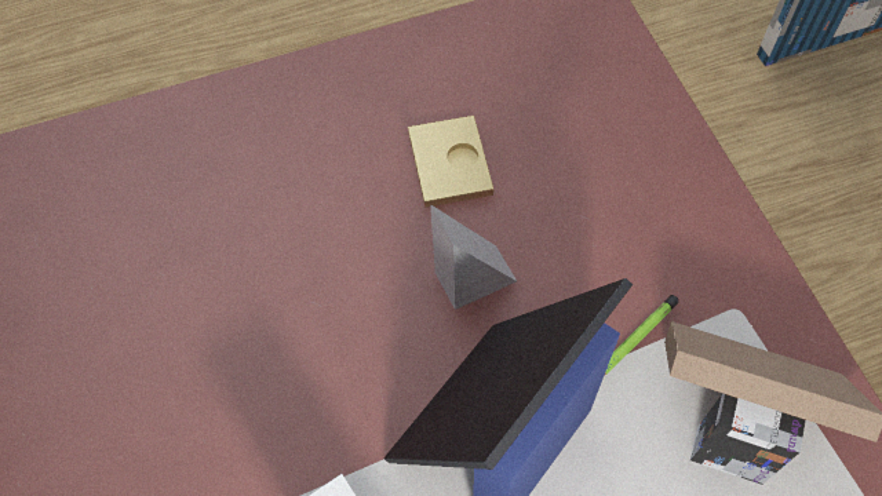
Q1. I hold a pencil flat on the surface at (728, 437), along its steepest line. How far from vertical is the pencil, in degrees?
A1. around 1 degree

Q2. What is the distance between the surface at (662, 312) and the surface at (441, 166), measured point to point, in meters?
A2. around 0.27 m

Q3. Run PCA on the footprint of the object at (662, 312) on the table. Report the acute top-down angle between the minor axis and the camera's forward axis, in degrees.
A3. around 44 degrees

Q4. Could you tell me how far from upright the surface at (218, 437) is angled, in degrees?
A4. around 90 degrees

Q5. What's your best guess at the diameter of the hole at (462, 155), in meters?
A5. around 0.03 m

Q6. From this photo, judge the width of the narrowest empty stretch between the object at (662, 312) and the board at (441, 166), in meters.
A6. around 0.20 m

